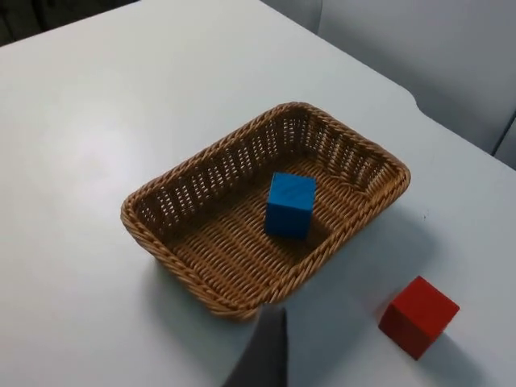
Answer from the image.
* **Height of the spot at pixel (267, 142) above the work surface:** 38 millimeters
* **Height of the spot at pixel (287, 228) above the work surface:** 28 millimeters
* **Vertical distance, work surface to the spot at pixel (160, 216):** 31 millimeters
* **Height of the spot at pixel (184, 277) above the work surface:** 70 millimeters
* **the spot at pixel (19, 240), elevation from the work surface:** 0 millimeters
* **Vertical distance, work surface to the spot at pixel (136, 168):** 0 millimeters
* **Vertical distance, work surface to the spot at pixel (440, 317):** 51 millimeters
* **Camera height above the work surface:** 459 millimeters
